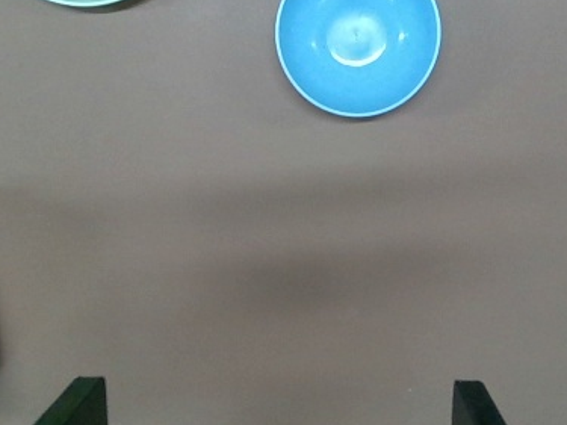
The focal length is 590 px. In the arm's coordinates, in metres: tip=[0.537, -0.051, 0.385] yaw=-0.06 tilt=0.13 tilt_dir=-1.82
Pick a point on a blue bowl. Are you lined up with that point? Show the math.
Blue bowl: at (356, 27)
Spot straight below the gripper: (317, 149)
Gap right in the image ≈ 0.037 m
Gap up in the image ≈ 0.108 m
Image right, in the arm's axes = (cos(yaw), sin(yaw)) = (cos(-0.06), sin(-0.06)) = (0.998, -0.060)
Image up, in the arm's axes = (-sin(yaw), cos(yaw)) = (0.060, 0.998)
Move = gap right * image right + gap up * image up = 0.037 * (0.998, -0.060) + 0.108 * (0.060, 0.998) = (0.043, 0.106) m
New position = tip + move = (0.537, -0.051) + (0.043, 0.106) = (0.580, 0.055) m
Distance to move = sqrt(0.043^2 + 0.106^2) = 0.114 m
Lined up (within 0.02 m)? 0.114 >= 0.02, so no
